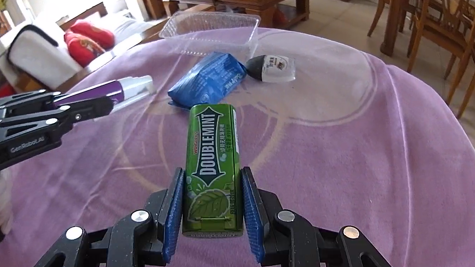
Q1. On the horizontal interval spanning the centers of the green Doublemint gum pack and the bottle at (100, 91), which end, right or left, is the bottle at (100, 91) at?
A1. Left

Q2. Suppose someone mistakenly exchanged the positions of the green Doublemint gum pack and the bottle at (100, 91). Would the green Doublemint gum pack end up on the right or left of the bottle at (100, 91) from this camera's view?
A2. Left

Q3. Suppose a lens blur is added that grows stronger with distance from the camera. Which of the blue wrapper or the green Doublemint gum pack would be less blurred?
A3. The green Doublemint gum pack

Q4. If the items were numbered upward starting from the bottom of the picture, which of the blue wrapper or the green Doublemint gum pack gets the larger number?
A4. The blue wrapper

